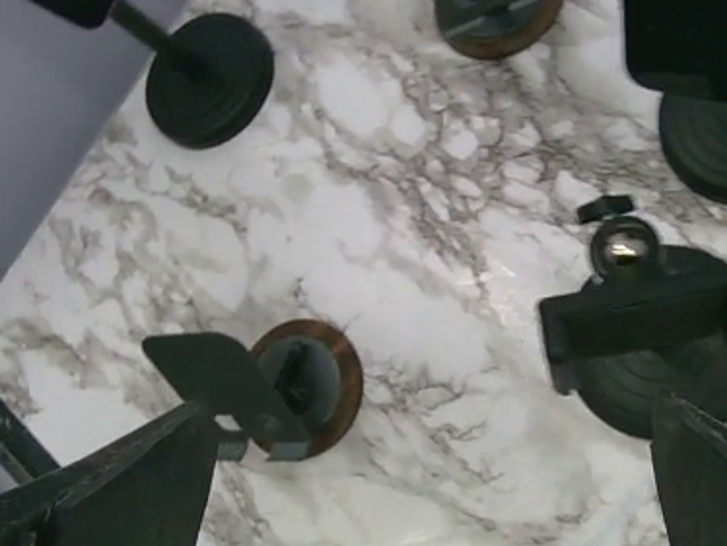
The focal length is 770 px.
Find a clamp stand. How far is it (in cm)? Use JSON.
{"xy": [665, 321], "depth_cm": 25.7}
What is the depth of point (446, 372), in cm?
48.0
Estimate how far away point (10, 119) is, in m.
0.615
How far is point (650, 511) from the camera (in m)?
0.421
